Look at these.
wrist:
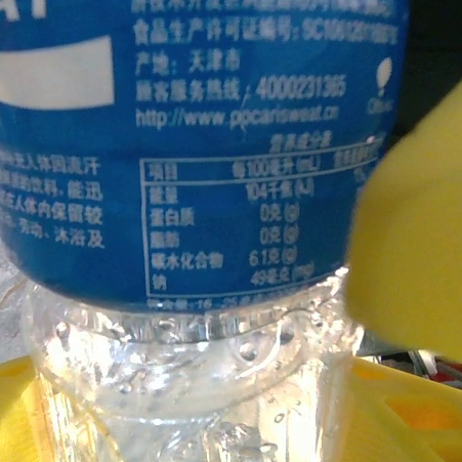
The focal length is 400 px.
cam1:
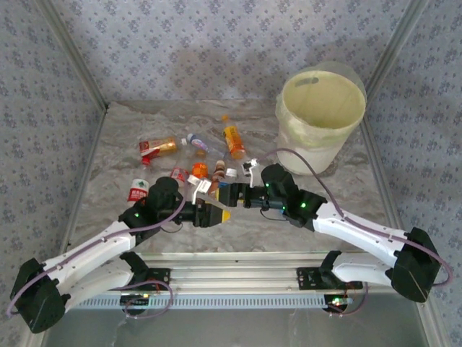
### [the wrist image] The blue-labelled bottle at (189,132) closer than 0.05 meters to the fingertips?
No

